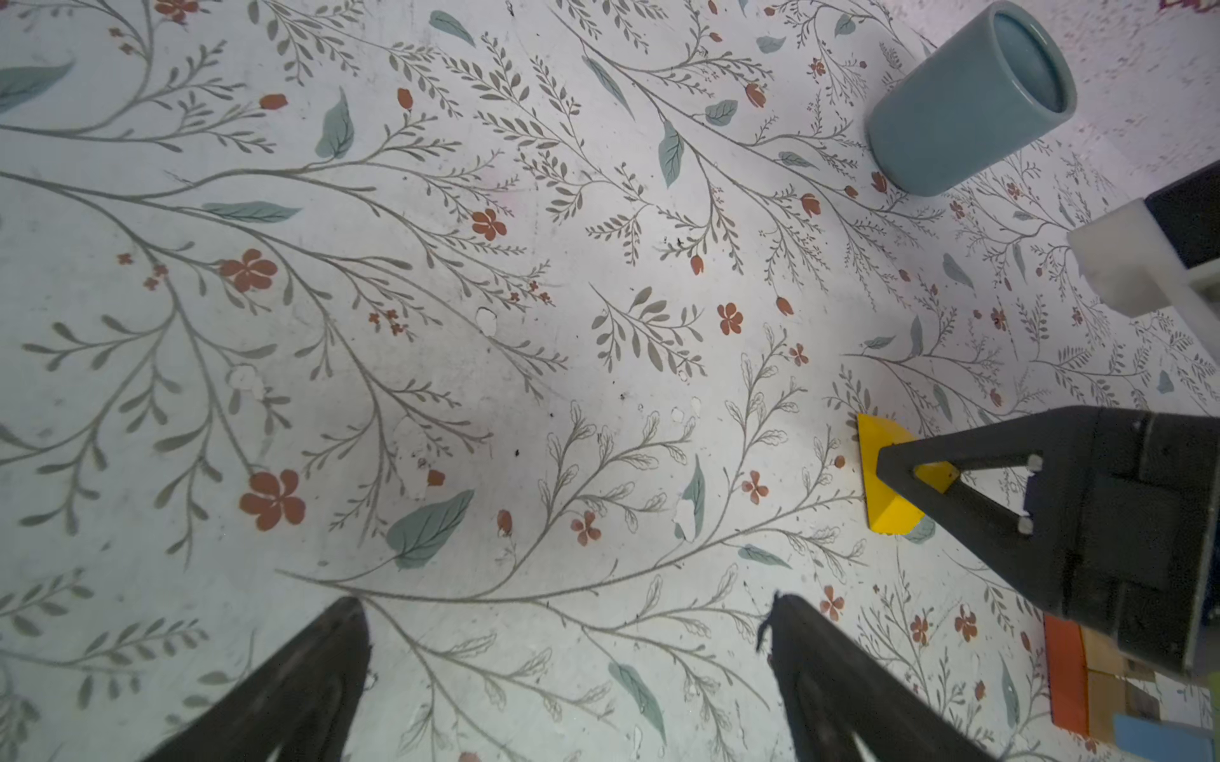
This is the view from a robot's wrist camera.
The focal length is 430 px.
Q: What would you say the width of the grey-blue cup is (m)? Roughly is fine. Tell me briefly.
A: Around 0.07 meters across.
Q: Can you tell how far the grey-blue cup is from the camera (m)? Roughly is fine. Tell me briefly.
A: The camera is 0.24 meters from the grey-blue cup.
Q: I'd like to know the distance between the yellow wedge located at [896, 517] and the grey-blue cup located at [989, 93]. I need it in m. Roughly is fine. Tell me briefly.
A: My estimate is 0.22 meters.
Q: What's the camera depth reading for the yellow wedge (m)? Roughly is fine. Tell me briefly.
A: About 0.22 meters.
